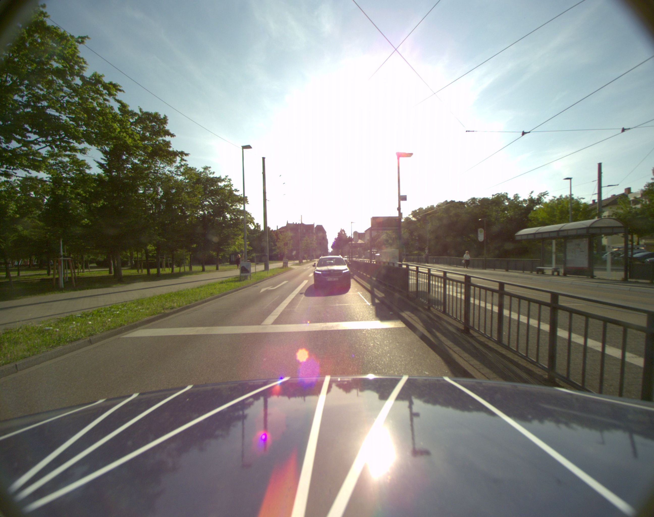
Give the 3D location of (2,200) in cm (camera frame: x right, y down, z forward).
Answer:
(-985, -182, 693)

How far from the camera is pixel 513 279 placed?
13809mm

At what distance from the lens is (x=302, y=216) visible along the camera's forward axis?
175 ft

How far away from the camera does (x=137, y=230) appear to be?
14241 millimetres

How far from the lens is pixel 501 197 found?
172ft

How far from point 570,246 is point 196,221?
102 feet

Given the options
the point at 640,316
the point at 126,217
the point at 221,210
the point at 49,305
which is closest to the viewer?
the point at 640,316

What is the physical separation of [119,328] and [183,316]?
63.4 inches

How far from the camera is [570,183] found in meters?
22.5

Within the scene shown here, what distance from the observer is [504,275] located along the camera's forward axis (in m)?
14.9

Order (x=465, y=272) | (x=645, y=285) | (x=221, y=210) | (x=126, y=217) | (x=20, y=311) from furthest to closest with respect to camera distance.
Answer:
(x=221, y=210) → (x=465, y=272) → (x=126, y=217) → (x=645, y=285) → (x=20, y=311)

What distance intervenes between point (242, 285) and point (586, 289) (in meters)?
16.3

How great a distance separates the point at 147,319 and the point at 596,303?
13.2 m

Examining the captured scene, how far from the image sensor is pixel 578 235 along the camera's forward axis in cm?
1125

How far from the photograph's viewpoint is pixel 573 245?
1311 centimetres

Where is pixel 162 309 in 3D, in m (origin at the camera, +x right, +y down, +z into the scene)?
(-5.30, 1.54, 7.34)

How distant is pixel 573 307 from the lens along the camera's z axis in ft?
22.0

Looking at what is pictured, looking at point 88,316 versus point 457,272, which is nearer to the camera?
point 88,316

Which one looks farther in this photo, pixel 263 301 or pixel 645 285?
pixel 645 285

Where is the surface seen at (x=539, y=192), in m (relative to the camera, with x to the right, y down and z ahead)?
(38.33, -12.35, 41.60)

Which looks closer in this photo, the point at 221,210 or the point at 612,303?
the point at 612,303

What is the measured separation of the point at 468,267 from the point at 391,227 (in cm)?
1307

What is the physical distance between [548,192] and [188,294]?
5707 centimetres
